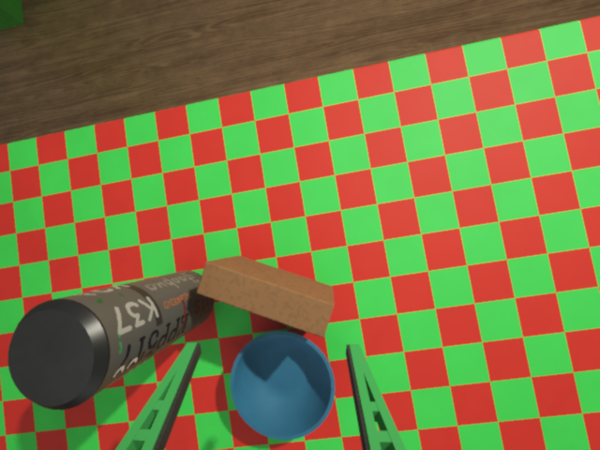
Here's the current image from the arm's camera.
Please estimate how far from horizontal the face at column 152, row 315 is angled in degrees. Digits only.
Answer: 90
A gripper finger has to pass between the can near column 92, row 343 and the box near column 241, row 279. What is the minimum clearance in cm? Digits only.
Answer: 1.9
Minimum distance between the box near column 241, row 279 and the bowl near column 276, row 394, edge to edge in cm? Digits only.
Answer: 1.8
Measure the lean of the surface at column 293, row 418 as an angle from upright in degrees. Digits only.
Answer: 32
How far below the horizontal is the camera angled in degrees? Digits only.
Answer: 84
